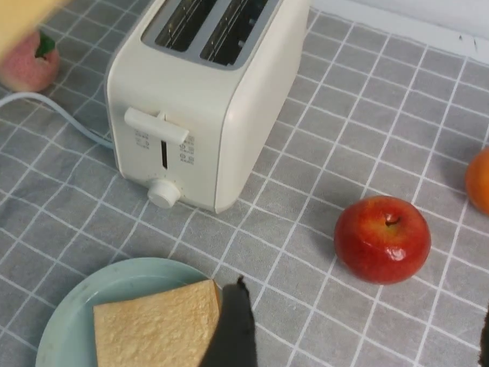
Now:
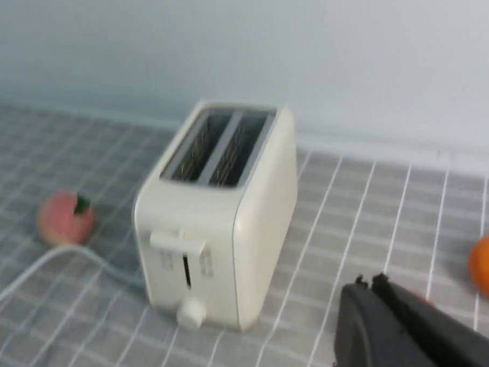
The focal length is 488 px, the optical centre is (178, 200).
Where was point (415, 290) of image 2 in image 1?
[403, 191]
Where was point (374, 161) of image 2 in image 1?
[388, 35]
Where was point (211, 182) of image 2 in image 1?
[203, 53]
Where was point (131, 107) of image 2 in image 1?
out of view
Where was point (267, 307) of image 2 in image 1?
[247, 190]
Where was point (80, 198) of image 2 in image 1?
[44, 37]
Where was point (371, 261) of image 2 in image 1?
[363, 152]
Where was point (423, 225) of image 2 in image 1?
[427, 117]
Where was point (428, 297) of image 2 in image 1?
[415, 198]
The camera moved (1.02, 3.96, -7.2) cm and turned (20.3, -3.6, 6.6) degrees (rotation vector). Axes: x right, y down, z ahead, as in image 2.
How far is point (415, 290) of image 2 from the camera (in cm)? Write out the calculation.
In image 1: (403, 191)
Lens distortion: small
With the camera's turn undone = (403, 191) rotated by (-20.3, 3.6, -6.6) degrees = (462, 342)
Parallax in y = 342 - 290 = 52 px
Pixels from centre = 342 - 200 = 142 px
Depth = (focal length * move down - pixels from centre * move ahead) / parallax = (488 * 3.96 - 142 * (-7.2)) / 52 = (1932.48 - (-1022.4)) / 52 = 2954.88 / 52 = 56.8 cm
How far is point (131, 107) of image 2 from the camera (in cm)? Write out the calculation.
In image 1: out of view, so can't triangulate
Depth by eye ~ 95.9 cm
